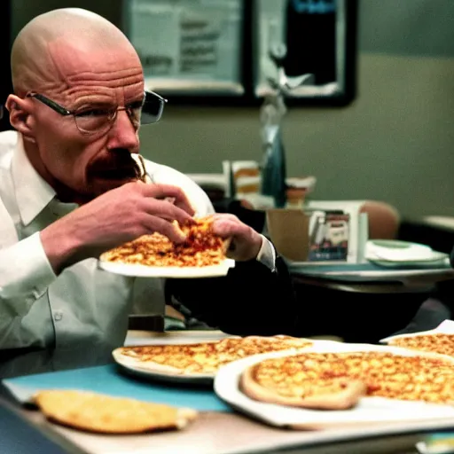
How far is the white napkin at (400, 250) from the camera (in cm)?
314.7
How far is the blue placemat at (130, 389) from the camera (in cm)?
173.0
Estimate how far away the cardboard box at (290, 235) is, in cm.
311.2
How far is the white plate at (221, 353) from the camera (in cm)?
174.8
